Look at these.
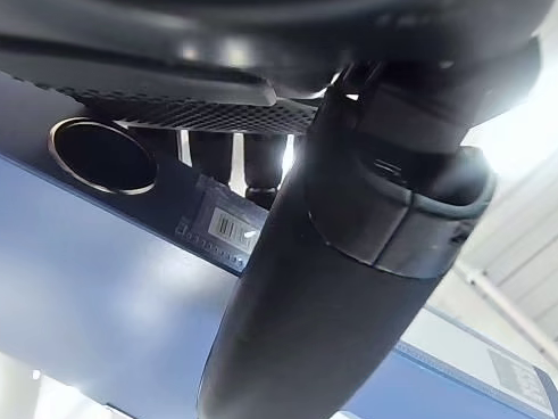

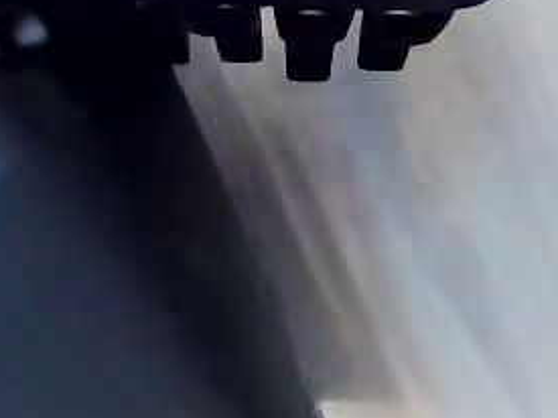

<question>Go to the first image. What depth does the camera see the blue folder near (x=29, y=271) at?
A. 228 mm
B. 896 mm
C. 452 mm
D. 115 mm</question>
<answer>D</answer>
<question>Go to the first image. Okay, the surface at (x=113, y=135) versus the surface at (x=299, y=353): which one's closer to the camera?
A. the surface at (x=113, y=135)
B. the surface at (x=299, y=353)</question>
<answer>B</answer>
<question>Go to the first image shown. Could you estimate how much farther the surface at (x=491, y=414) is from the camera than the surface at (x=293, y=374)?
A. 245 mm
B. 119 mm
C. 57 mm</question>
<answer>C</answer>
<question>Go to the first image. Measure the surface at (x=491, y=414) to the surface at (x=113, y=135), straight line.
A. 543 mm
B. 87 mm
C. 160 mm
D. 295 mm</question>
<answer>C</answer>
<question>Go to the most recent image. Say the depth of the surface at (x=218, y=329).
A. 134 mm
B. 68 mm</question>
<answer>B</answer>
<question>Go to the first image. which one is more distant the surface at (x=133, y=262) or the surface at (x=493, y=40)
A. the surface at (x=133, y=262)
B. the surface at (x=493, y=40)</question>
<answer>A</answer>
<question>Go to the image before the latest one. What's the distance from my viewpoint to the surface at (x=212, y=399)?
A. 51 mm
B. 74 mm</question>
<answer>B</answer>
